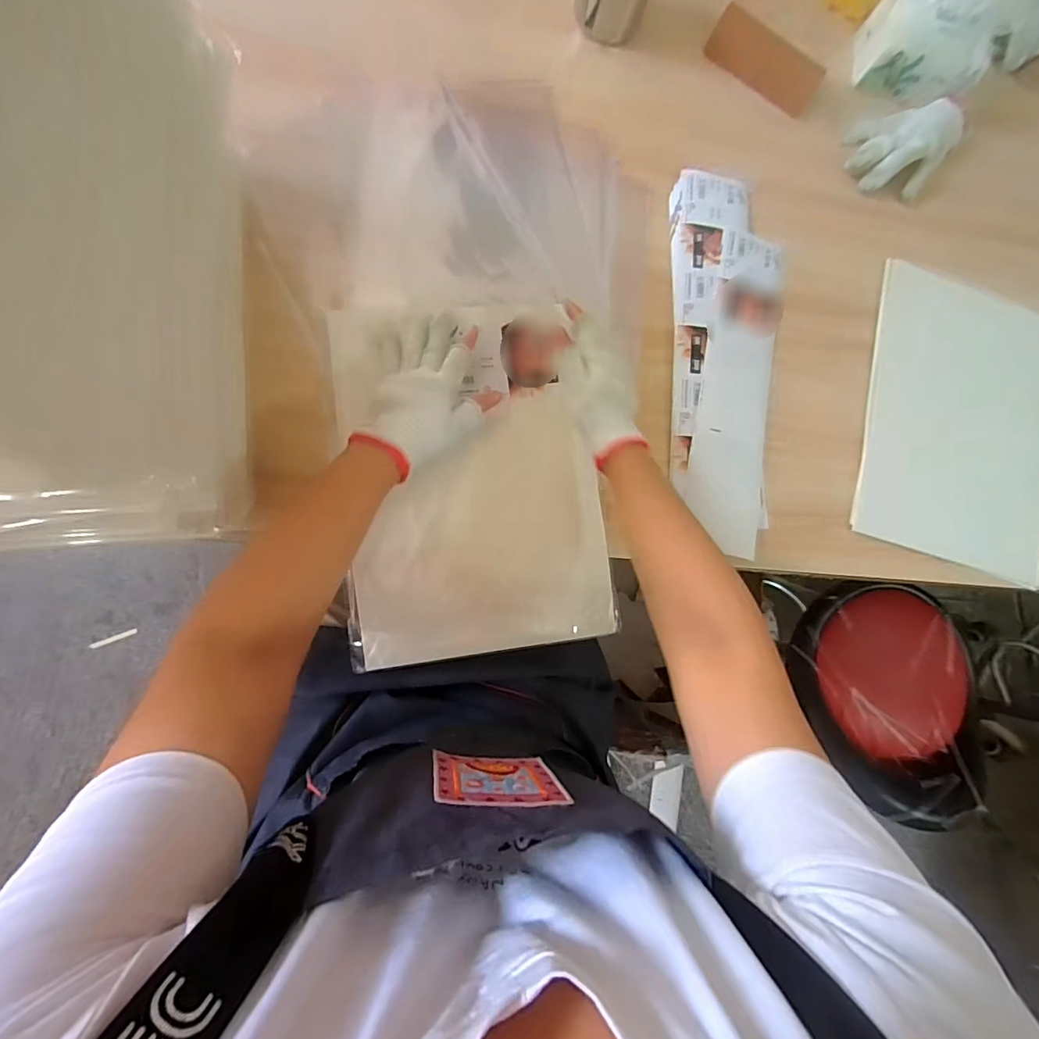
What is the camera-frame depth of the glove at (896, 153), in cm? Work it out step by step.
Opposite edges: (844, 139), (961, 138)
Physical size across the line of sight ~ 15.5 cm
Size in the image = sqrt((961 - 844)**2 + (139 - 138)**2) = 117 px
Focal length ~ 480 px
Depth = focal length * physical size / size in the image = 480 * 15.5 / 117 = 63.6 cm
